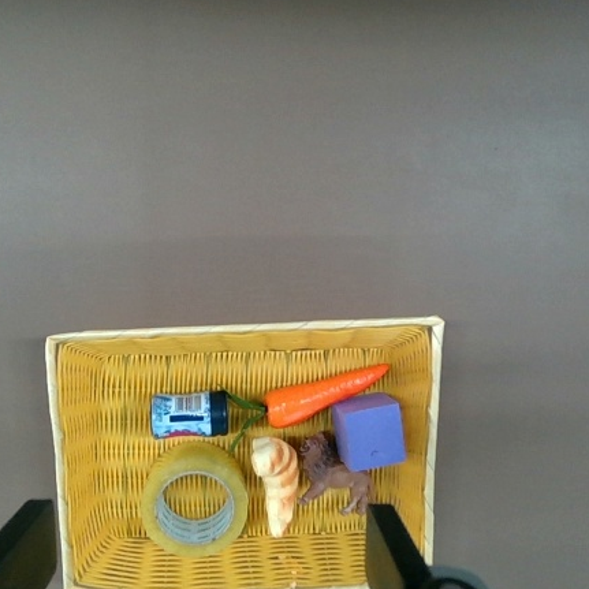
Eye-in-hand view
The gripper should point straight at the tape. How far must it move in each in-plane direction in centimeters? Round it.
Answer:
Left: 5 centimetres, down: 21 centimetres
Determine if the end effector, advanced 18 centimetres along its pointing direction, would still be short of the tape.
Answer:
Yes
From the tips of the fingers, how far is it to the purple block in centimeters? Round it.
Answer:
39 centimetres
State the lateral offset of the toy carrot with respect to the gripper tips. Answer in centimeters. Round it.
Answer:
Right: 6 centimetres
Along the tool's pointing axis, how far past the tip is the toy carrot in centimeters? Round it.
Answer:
39 centimetres
